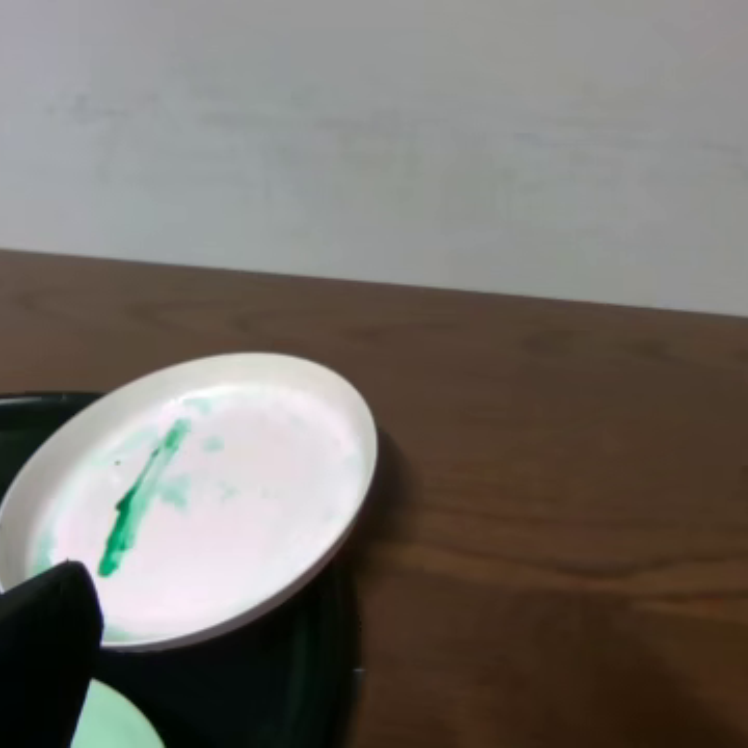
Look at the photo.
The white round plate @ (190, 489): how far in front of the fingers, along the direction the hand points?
~8.5 inches
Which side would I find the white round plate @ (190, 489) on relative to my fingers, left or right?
Left
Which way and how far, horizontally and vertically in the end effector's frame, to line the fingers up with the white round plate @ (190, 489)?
4.6 inches to the left, then 5.0 inches down
